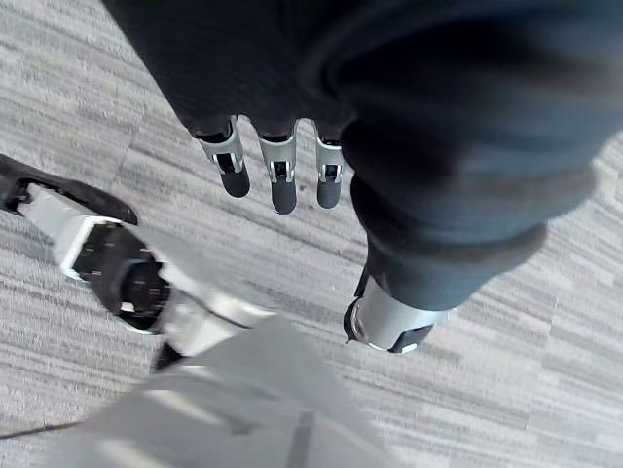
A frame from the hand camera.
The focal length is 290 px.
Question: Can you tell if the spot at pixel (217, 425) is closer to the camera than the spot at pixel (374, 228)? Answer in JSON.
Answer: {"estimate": false}

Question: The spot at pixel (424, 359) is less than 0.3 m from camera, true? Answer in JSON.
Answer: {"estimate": false}

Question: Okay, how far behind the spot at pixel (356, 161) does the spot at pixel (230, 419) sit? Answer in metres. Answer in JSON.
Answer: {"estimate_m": 0.098}

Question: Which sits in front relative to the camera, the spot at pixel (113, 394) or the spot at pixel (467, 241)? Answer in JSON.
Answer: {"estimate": "spot at pixel (467, 241)"}

